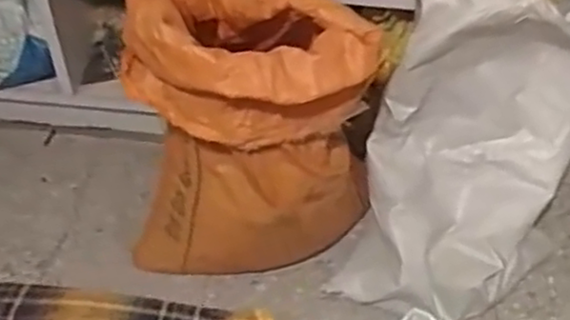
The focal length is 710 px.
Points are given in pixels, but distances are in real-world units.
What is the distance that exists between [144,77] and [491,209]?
69.5 centimetres

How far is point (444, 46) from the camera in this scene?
1.220 metres

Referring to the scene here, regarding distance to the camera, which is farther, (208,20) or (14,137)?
(14,137)

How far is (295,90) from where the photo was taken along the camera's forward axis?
1020 mm

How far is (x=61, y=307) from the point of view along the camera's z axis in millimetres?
397

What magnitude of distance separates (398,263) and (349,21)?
1.588 ft

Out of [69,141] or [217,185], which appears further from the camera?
[69,141]

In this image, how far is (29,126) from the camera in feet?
5.460

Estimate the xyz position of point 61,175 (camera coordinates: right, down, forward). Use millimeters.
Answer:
(-470, 33, 1558)

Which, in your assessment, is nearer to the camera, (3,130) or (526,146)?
(526,146)

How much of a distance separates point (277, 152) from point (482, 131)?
44.7 cm

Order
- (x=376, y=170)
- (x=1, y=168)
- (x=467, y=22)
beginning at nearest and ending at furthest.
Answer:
(x=467, y=22), (x=376, y=170), (x=1, y=168)

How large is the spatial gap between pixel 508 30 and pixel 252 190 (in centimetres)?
51.6

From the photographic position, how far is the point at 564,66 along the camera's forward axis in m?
1.328

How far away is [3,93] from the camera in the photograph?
1.580 m

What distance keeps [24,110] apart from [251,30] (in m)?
0.671

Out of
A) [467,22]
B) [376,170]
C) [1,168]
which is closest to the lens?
[467,22]

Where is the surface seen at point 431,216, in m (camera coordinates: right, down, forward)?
(0.266, 0.103, 1.285)

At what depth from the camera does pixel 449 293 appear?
4.150 ft

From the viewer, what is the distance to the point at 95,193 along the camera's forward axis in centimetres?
156.6

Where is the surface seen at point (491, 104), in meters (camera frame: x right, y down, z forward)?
(0.396, -0.107, 1.341)

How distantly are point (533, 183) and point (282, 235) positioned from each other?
489 mm

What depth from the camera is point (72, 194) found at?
156.1cm
